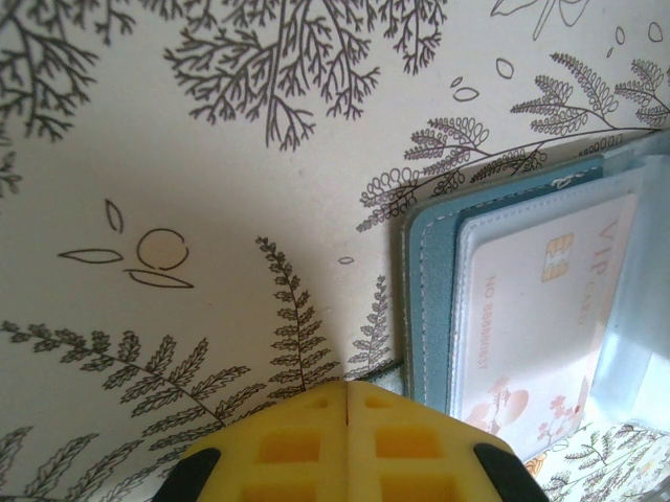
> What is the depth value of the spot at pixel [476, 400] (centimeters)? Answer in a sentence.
From the viewpoint of this photo, the spot at pixel [476, 400] is 10.7cm away.
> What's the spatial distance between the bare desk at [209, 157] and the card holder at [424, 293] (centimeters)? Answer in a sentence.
The bare desk at [209, 157] and the card holder at [424, 293] sit about 5.1cm from each other.
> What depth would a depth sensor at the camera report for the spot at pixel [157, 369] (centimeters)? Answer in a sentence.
Relative to the camera, the spot at pixel [157, 369] sits at a depth of 7.1cm.
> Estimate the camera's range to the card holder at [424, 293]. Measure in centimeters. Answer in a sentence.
In this image, the depth of the card holder at [424, 293] is roughly 8.6cm.
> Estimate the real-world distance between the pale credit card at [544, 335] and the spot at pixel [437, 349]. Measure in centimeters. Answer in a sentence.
The vector from the pale credit card at [544, 335] to the spot at pixel [437, 349] has a length of 3.5cm.
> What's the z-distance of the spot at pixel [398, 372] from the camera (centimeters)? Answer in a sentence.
Looking through the camera, the spot at pixel [398, 372] is about 10.0cm away.
